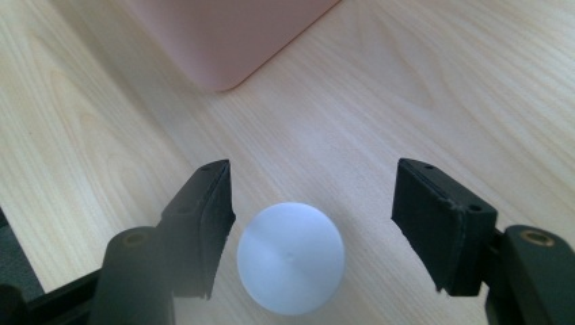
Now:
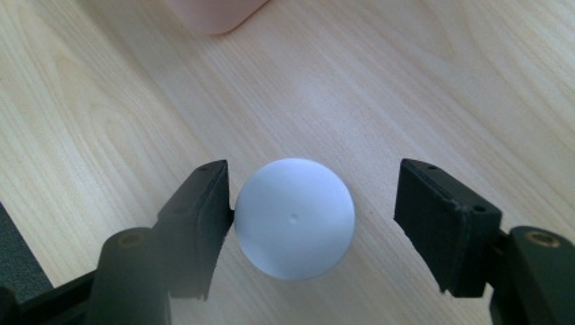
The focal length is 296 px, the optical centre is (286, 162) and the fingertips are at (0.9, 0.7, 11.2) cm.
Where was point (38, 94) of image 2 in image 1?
[62, 145]
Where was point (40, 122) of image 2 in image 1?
[62, 171]
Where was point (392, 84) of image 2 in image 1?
[379, 131]
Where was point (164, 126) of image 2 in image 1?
[174, 173]
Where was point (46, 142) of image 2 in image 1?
[67, 189]
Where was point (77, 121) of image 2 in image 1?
[96, 169]
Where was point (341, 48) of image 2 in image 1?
[332, 99]
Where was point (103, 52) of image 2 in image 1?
[122, 108]
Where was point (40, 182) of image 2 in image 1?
[58, 226]
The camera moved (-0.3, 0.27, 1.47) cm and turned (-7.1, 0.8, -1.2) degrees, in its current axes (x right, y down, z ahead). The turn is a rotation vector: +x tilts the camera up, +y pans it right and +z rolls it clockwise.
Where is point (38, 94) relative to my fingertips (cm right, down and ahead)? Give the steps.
In image 1: (62, 145)
Lens distortion: small
With the camera's turn undone = (62, 145) rotated by (7.1, -0.8, 1.2) degrees = (53, 102)
Disparity in x = 53 - 38 = 15 px
Pixels from centre = 53 - 286 = -233 px
Depth = (focal length * move right - pixels from centre * move ahead) / disparity = (296 * (-0.3) - (-233) * 1.47) / 15 = (-88.8 - (-342.51)) / 15 = 253.71 / 15 = 16.9 cm
Right of the camera = (x - centre x) * depth / focal length = (38 - 286) * 16.9 / 296 = -14.2 cm
Down from the camera = (y - centre y) * depth / focal length = (94 - 162) * 16.9 / 296 = -3.9 cm
From the fingertips = (right, down, depth) - fingertips = (-14.2, -3.9, 16.9) - (0.9, 0.7, 11.2) = (-15.1, -4.6, 5.7) cm
Would the fingertips close on that exact spot? no
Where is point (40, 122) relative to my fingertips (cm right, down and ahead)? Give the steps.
In image 1: (62, 171)
Lens distortion: small
With the camera's turn undone = (62, 171) rotated by (7.1, -0.8, 1.2) degrees = (55, 129)
Disparity in x = 55 - 40 = 15 px
Pixels from centre = 55 - 286 = -231 px
Depth = (focal length * move right - pixels from centre * move ahead) / disparity = (296 * (-0.3) - (-231) * 1.47) / 15 = (-88.8 - (-339.57)) / 15 = 250.77 / 15 = 16.7 cm
Right of the camera ~ -14.1 cm
Down from the camera ~ -2.3 cm
From the fingertips = (right, down, depth) - fingertips = (-14.1, -2.3, 16.7) - (0.9, 0.7, 11.2) = (-15.0, -3.0, 5.5) cm
Would the fingertips close on that exact spot? no
